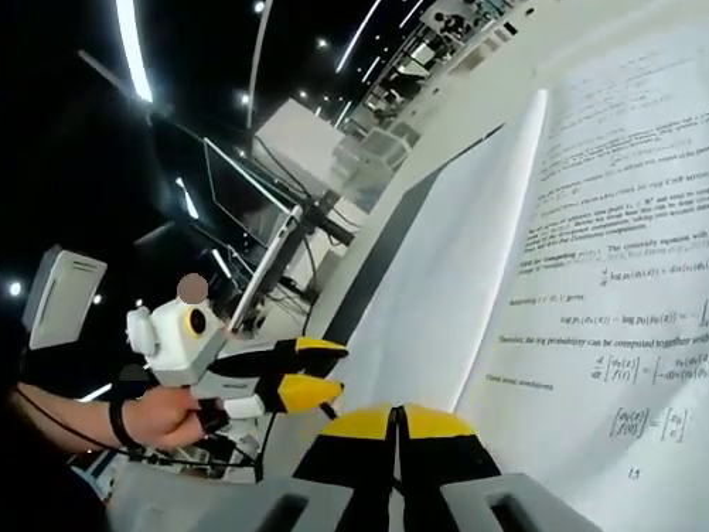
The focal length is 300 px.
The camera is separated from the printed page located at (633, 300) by 2.3 in.
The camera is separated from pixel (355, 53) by 169.1 in.
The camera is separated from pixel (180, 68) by 90.5 in.
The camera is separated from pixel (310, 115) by 178.0 in.
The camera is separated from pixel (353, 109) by 185.2 in.
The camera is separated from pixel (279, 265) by 24.1 in.
